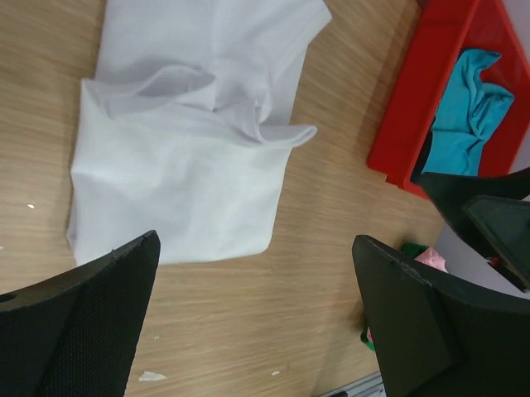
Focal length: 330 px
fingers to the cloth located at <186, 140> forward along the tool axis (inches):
5.8
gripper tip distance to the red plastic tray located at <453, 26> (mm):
446
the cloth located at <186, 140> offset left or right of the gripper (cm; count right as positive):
-6.6
